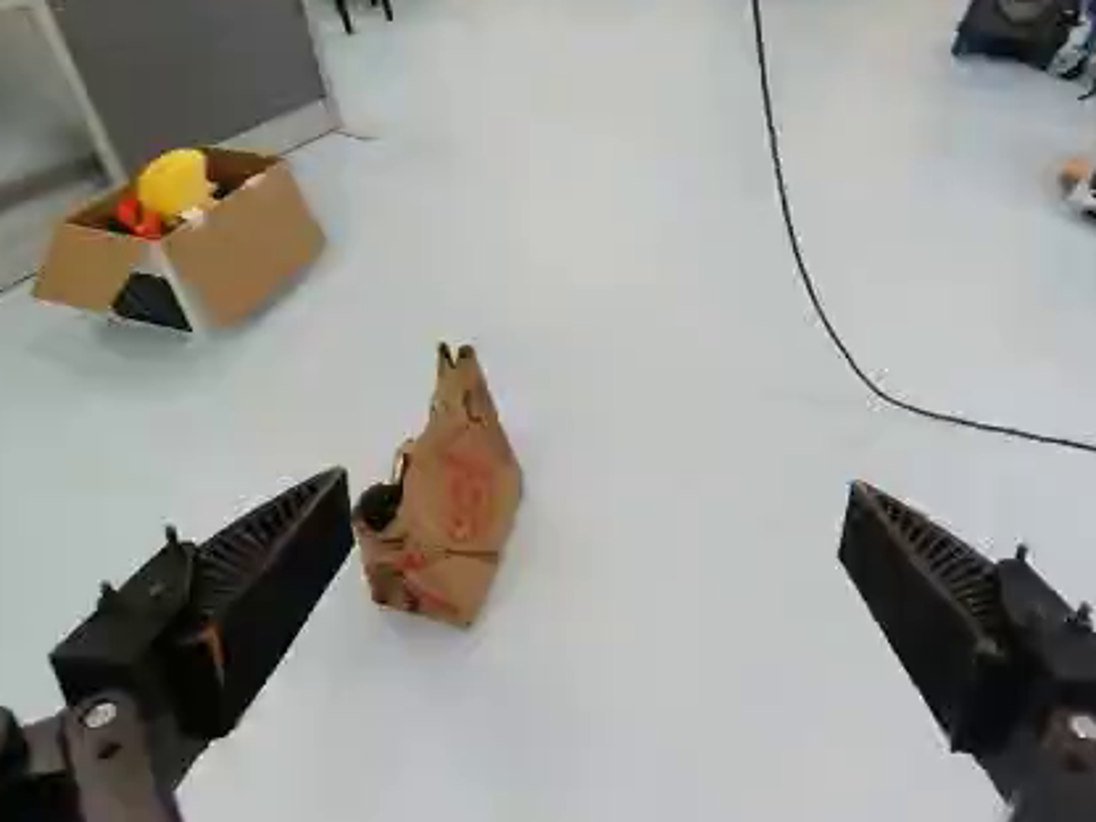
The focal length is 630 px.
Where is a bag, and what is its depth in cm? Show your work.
Pixel: (443, 499)
Endpoints: (401, 610), (487, 377)
Span in the image = √((487 − 401)² + (610 − 377)²) = 248 px
Real span ≈ 40.9 cm
Distance = focal length × real span / span in the image = 630 × 40.9 / 248 = 103.9 cm
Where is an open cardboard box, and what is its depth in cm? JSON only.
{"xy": [183, 243], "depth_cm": 143.8}
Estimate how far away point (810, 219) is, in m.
2.12
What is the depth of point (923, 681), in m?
0.14
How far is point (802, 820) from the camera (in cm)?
83.9
